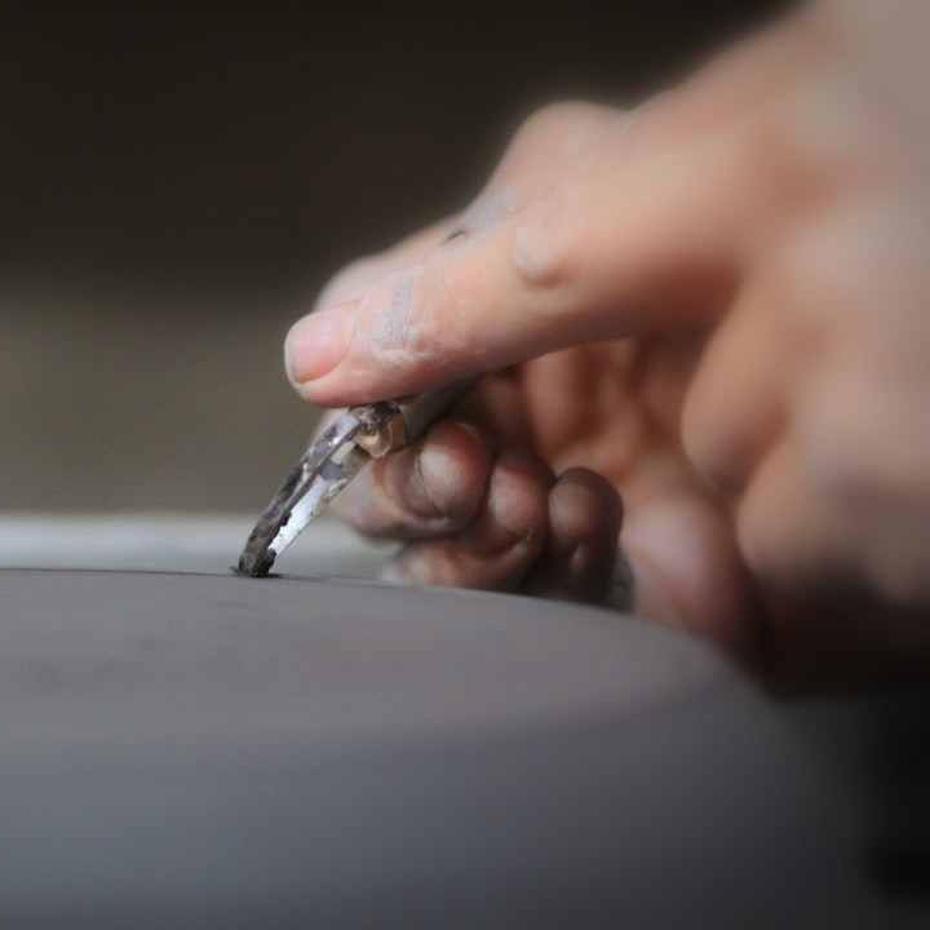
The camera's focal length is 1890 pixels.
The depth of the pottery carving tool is twenty-seven centimetres.
